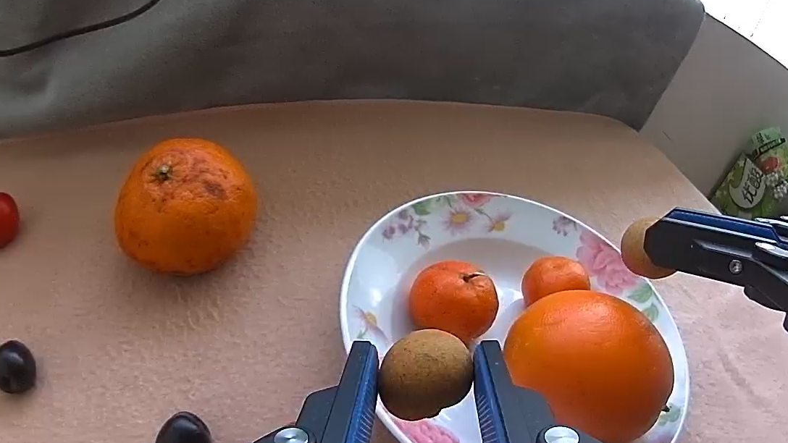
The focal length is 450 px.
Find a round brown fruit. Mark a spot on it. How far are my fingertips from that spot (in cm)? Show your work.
Where the fingertips would meet: at (425, 355), depth: about 13.1 cm
Round brown fruit: at (426, 374), depth: about 11.0 cm
Ahead = object depth - fingertip depth = 11.0 - 13.1 = -2.1 cm
Right of the fingertips: about 0.0 cm
Down from the fingertips: about 0.0 cm
Straight-line distance = sqrt(ahead^2 + right^2 + down^2) = sqrt((-2.1)^2 + 0.0^2 + 0.0^2) = 2.1 cm
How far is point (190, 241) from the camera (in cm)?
17.7
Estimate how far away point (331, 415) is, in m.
0.09
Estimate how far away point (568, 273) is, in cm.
22.0
